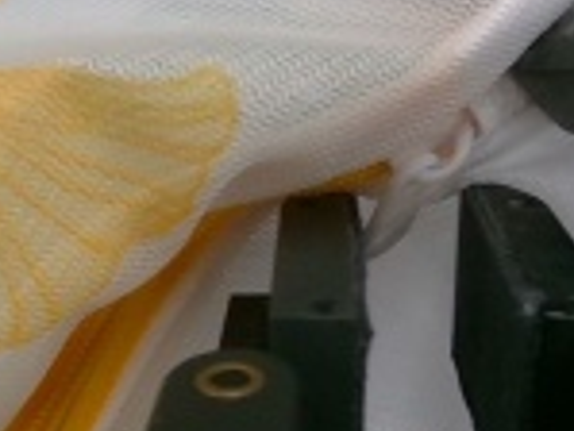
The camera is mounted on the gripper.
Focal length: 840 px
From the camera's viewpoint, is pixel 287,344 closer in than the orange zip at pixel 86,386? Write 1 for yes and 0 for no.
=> 1
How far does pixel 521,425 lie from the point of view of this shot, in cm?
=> Approx. 7.0 centimeters.
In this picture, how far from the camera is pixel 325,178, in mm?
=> Approx. 100 millimeters.
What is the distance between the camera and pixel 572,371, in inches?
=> Approx. 2.7 inches.
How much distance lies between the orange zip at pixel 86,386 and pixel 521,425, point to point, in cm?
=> Approx. 5.9 centimeters.
